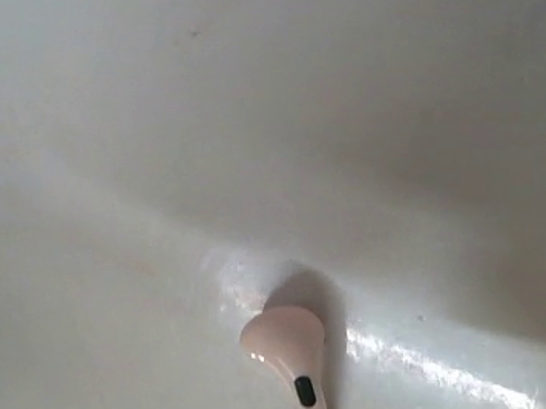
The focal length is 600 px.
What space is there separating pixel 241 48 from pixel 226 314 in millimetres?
54

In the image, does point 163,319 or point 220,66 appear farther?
point 163,319

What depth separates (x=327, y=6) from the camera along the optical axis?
0.099 m

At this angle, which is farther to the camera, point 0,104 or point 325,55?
point 0,104

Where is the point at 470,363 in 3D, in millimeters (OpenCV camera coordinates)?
(37, 30, 110)

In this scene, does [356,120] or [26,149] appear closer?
[356,120]

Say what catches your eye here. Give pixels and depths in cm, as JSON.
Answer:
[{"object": "tiny pink short-stemmed earbud", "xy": [292, 362], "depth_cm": 11.6}]

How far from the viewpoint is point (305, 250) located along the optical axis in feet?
0.374

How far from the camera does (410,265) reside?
108 millimetres

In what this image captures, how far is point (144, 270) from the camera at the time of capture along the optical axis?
128 millimetres

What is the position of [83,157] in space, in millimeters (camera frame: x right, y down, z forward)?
(-39, -10, 124)

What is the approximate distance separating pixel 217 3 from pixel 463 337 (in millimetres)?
74

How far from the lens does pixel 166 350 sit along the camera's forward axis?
0.133m

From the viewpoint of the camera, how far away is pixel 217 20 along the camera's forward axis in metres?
0.106

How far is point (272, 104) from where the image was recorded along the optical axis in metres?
0.108

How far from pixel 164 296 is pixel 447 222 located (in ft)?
0.201

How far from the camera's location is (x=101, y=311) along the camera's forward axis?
0.136 meters

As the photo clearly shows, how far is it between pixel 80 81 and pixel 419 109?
0.213 feet
